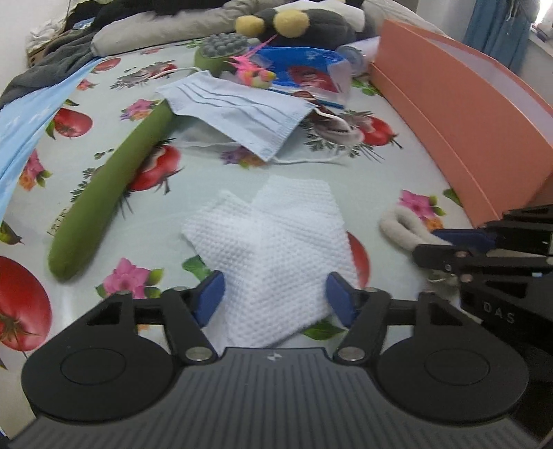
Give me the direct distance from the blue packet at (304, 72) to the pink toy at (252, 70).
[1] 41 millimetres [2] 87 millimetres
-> 2
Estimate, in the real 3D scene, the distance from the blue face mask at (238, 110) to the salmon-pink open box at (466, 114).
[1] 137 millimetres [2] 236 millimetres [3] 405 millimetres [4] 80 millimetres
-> 2
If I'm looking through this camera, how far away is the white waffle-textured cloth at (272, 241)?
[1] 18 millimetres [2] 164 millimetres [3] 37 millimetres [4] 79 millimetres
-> 2
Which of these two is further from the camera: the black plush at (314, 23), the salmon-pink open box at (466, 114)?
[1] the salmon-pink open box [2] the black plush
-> 2
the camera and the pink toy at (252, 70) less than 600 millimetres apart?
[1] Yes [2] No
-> 1
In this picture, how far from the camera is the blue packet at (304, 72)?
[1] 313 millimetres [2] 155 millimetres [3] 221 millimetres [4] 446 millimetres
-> 1
